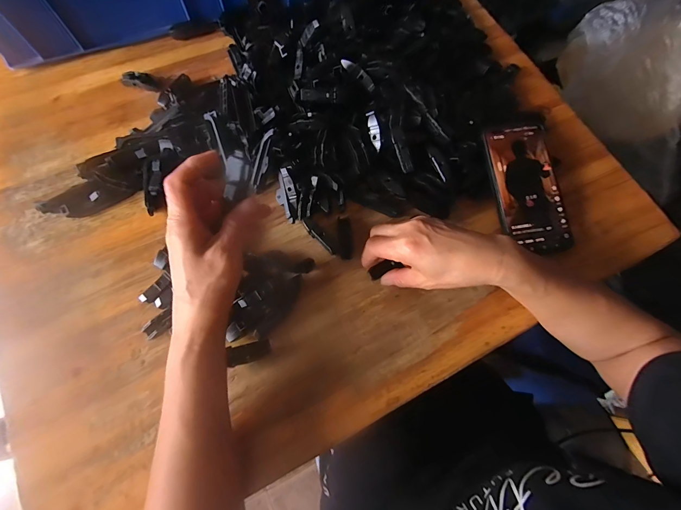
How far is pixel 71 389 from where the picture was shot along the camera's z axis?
30.1 cm

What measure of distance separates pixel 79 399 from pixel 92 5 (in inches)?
17.99

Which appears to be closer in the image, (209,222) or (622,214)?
(209,222)

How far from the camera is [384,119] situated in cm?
35.9

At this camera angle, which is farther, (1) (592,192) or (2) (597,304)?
(1) (592,192)

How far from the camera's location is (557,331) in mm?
321

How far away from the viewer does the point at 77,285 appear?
0.333 metres

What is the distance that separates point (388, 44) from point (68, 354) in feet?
1.616

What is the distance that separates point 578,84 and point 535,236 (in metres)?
0.649

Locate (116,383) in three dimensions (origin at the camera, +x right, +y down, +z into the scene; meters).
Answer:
(-0.217, 0.125, 0.304)

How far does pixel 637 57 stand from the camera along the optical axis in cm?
69.1

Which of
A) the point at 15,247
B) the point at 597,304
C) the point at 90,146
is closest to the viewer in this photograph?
the point at 597,304

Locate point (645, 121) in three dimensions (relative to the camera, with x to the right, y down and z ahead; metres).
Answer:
(0.714, -0.312, 0.732)

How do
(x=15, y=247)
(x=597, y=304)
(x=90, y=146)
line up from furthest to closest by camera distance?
1. (x=90, y=146)
2. (x=15, y=247)
3. (x=597, y=304)

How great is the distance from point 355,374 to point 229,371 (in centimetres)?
12.5

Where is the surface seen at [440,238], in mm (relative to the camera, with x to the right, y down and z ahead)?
(87, -15, 274)

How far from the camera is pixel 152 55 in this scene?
0.439 m

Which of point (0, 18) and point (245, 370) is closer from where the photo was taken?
point (245, 370)

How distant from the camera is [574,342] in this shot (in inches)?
12.51

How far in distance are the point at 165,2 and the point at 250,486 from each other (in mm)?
576

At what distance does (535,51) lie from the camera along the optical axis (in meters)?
0.971

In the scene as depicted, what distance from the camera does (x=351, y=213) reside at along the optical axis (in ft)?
1.202

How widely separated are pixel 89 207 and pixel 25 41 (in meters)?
0.239
